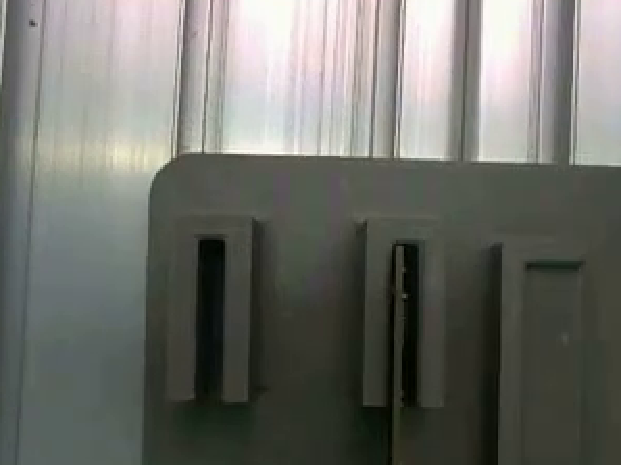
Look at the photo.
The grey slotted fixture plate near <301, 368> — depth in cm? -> approx. 17 centimeters
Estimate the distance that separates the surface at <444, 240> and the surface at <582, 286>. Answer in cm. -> approx. 3 centimeters
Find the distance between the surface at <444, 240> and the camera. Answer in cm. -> approx. 17 centimeters
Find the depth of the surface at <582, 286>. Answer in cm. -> approx. 17 centimeters
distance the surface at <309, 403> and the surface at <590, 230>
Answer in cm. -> approx. 7 centimeters
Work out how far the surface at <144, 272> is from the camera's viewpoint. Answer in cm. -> approx. 18 centimeters
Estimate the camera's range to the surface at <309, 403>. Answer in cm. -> approx. 17 centimeters
